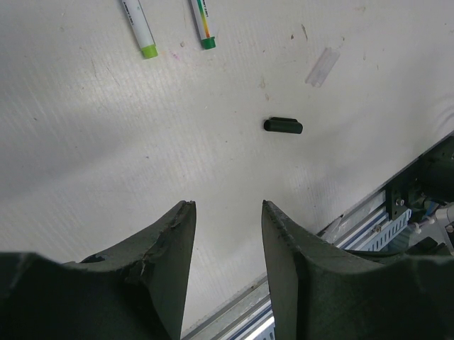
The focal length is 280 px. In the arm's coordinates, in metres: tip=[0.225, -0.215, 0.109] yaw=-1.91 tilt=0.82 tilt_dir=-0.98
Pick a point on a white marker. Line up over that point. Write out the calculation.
White marker: at (137, 28)
Spot straight below the gripper: (167, 170)
Offset right in the picture ≈ -0.020 m
Offset up in the picture ≈ 0.102 m
Picture right, in the arm's axes = (cos(yaw), sin(yaw)) = (cos(-1.91), sin(-1.91)) = (-0.333, -0.943)
Picture up, in the arm's axes = (-sin(yaw), cos(yaw)) = (0.943, -0.333)
Move = offset right × picture right + offset up × picture up = -0.020 × (-0.333, -0.943) + 0.102 × (0.943, -0.333) = (0.103, -0.015) m
Target = tip + move = (0.225, -0.215) + (0.103, -0.015) = (0.328, -0.230) m
Length of the move = √(0.103² + (-0.015)²) = 0.104 m
Lined up before moving (within 0.02 m)? 0.104 ≥ 0.02, so no
